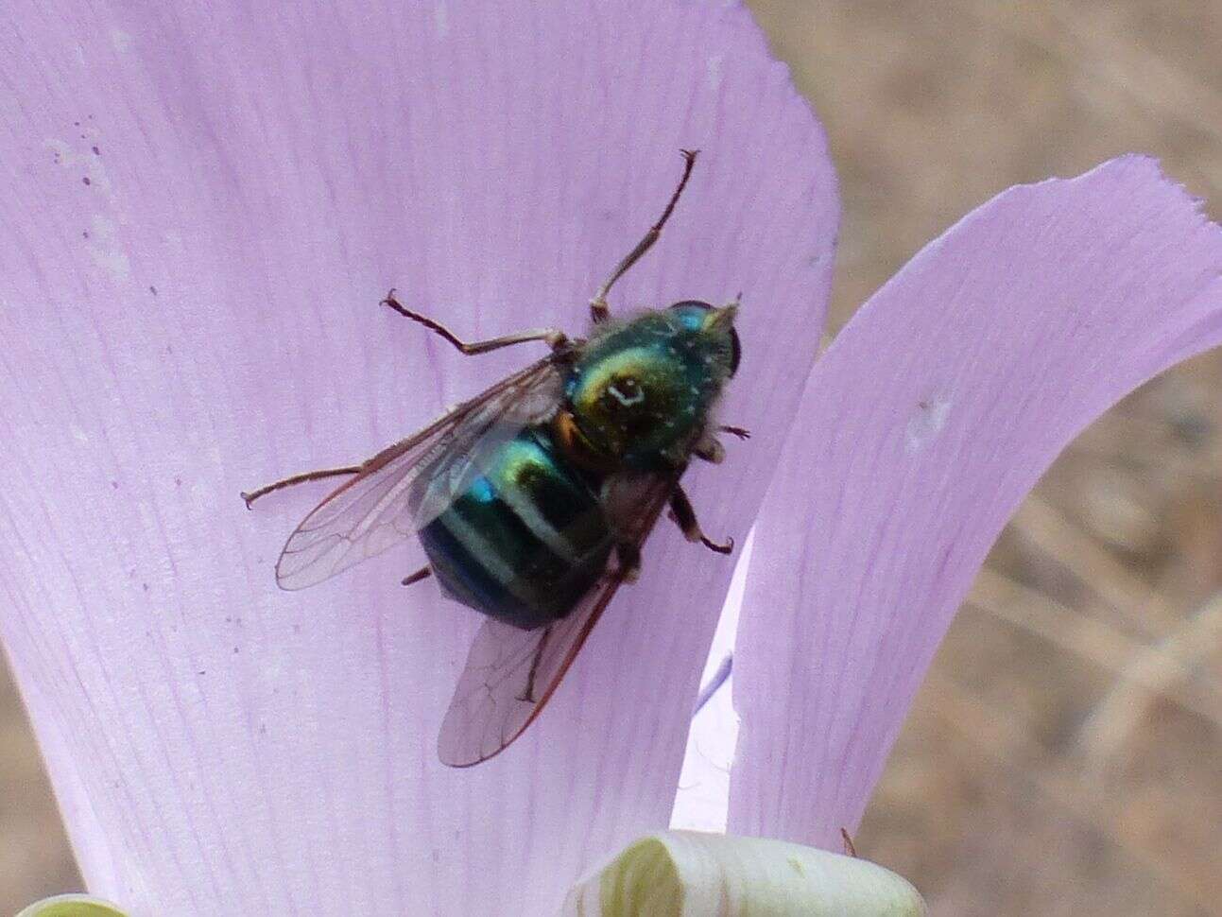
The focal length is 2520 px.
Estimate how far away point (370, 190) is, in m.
0.049
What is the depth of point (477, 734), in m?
0.052
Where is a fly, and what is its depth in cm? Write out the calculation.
Position in the image: (535, 493)
Edge pixels: (438, 747), (731, 302)
Span in pixels = sqrt((731 - 438)^2 + (747 - 302)^2) = 533 px
True span: about 1.2 cm
Distance = focal length * true span / span in pixels = 2520 * 1.2 / 533 = 5.7 cm
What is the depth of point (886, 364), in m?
0.052
